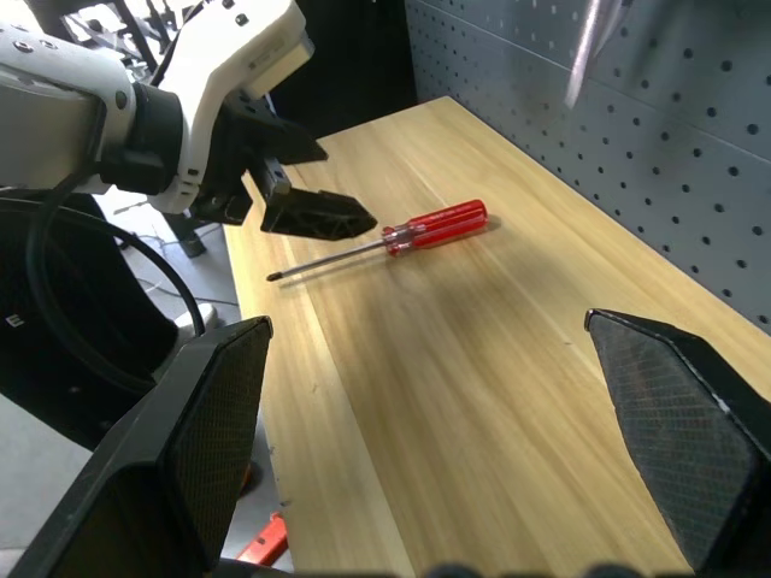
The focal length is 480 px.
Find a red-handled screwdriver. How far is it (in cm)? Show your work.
Location: (431, 229)
Edges: (268, 279), (486, 213)
Size in the image = √((486 - 268)² + (279 - 213)²) = 228 px
Physical size ≈ 17.7 cm
Distance = focal length · physical size / size in the image = 480 · 17.7 / 228 = 37.3 cm
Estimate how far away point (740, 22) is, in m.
0.216
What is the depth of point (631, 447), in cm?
8.9
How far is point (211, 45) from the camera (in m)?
0.209
